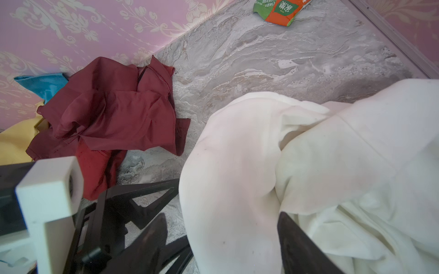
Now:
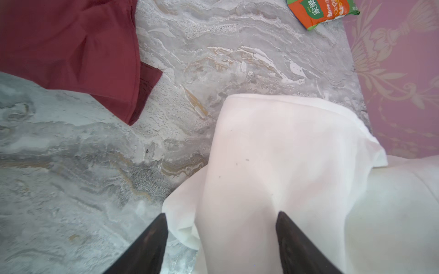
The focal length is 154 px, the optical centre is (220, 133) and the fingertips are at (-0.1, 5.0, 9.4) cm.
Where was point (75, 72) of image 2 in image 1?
[149, 138]
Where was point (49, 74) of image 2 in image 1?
[142, 144]
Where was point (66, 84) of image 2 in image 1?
[148, 145]
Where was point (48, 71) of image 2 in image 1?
[141, 142]
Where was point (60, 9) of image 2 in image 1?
[142, 114]
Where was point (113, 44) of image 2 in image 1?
[162, 118]
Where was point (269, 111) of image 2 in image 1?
[222, 119]
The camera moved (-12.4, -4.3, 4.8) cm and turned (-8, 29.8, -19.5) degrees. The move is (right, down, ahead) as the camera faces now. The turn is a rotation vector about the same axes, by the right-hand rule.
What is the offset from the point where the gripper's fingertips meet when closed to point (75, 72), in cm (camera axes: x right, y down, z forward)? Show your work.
In image 1: (149, 138)
Lens distortion: small
With the camera's turn undone = (149, 138) rotated by (8, -29.8, 19.5) degrees = (11, 55)
Shift in x = 11 − 75 = -64 px
Pixels from centre = 11 − 220 = -209 px
Depth = (focal length × move right − pixels from centre × move ahead) ÷ shift = (154 × (-12.4) − (-209) × 4.8) ÷ (-64) = (-1909.6 − (-1003.2)) ÷ (-64) = -906.4 ÷ (-64) = 14.2 cm
Right of the camera ≈ -13.4 cm
Down from the camera ≈ -5.3 cm
Offset = (right, down, depth) − fingertips = (-13.4, -5.3, 14.2) − (-0.1, 5.0, 9.4) = (-13.3, -10.3, 4.8) cm
Between the fingers? no
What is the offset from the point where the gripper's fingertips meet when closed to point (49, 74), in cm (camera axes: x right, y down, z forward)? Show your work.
In image 1: (142, 144)
Lens distortion: small
With the camera's turn undone = (142, 144) rotated by (8, -29.8, 19.5) degrees = (-9, 59)
Shift in x = -9 − 49 = -58 px
Pixels from centre = -9 − 220 = -229 px
Depth = (focal length × move right − pixels from centre × move ahead) ÷ shift = (154 × (-12.4) − (-229) × 4.8) ÷ (-58) = (-1909.6 − (-1099.2)) ÷ (-58) = -810.4 ÷ (-58) = 14.0 cm
Right of the camera ≈ -15.5 cm
Down from the camera ≈ -5.0 cm
Offset = (right, down, depth) − fingertips = (-15.5, -5.0, 14.0) − (-0.1, 5.0, 9.4) = (-15.4, -10.0, 4.6) cm
Between the fingers? no
